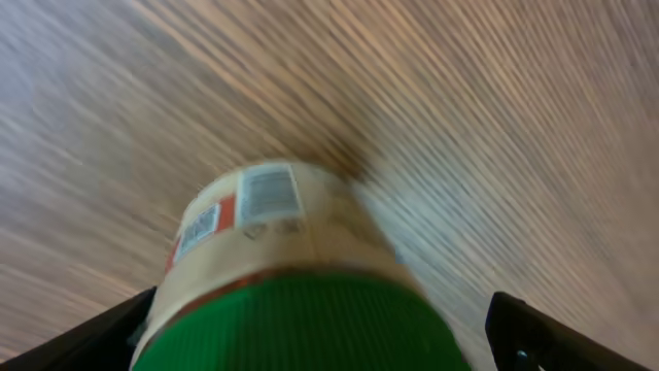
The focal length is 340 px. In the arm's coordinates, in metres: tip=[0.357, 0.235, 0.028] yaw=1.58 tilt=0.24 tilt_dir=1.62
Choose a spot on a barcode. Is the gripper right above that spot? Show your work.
Barcode: at (266, 194)
Going straight down, the gripper lands at: (303, 238)
Offset right in the picture ≈ -0.014 m
Offset up in the picture ≈ 0.031 m
Picture right, in the arm's axes = (cos(yaw), sin(yaw)) = (cos(1.58), sin(1.58)) = (-0.009, 1.000)
Picture up, in the arm's axes = (-sin(yaw), cos(yaw)) = (-1.000, -0.009)
Move = offset right × picture right + offset up × picture up = -0.014 × (-0.009, 1.000) + 0.031 × (-1.000, -0.009) = (-0.031, -0.014) m
Target = tip + move = (0.357, 0.235) + (-0.031, -0.014) = (0.326, 0.221) m
Length of the move = √((-0.031)² + (-0.014)²) = 0.034 m
Lined up (within 0.02 m)? 0.034 ≥ 0.02, so no
